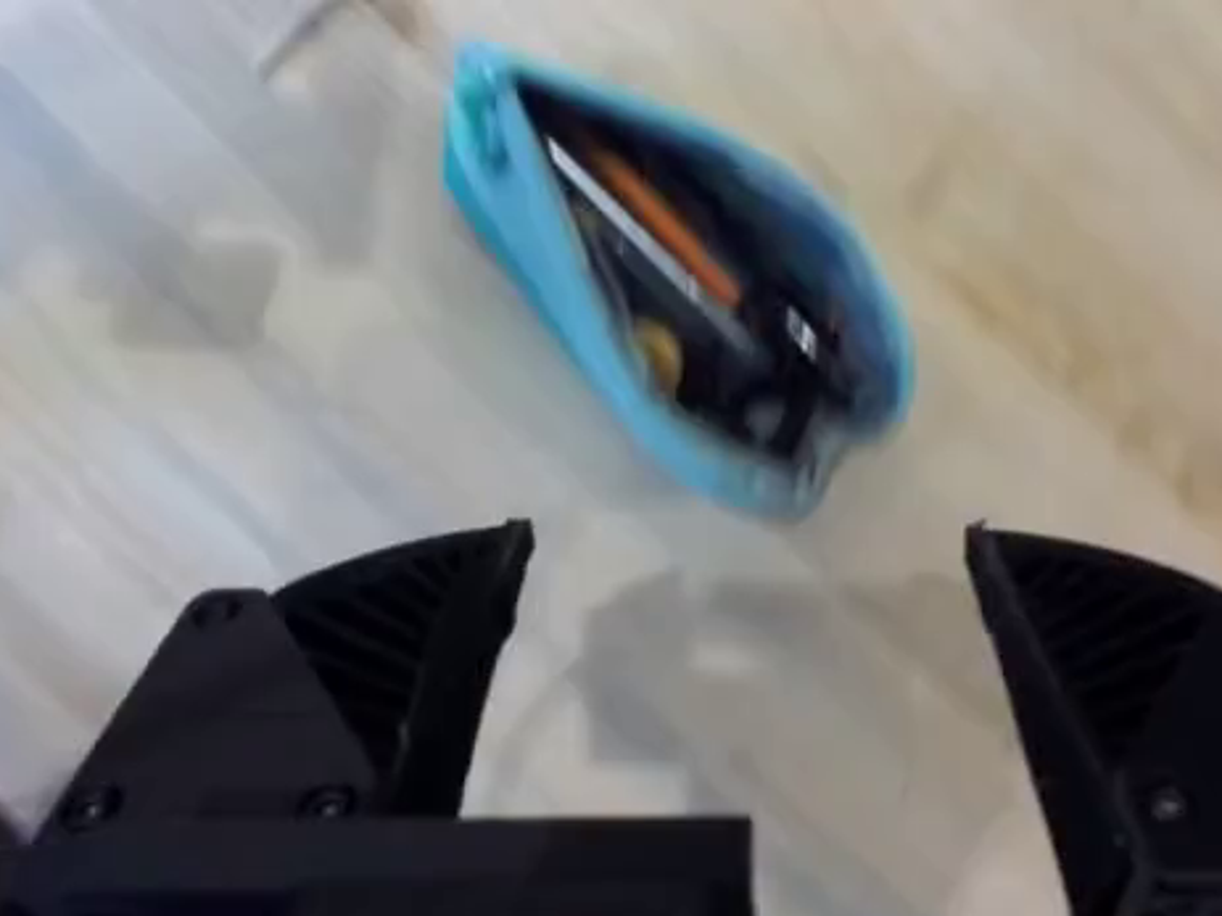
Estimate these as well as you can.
How far from the camera would you say the bag at (756, 455) is?
Answer:
15.2 in.
Longest visible extent of the bag at (756, 455)?
Answer:
8.3 in.
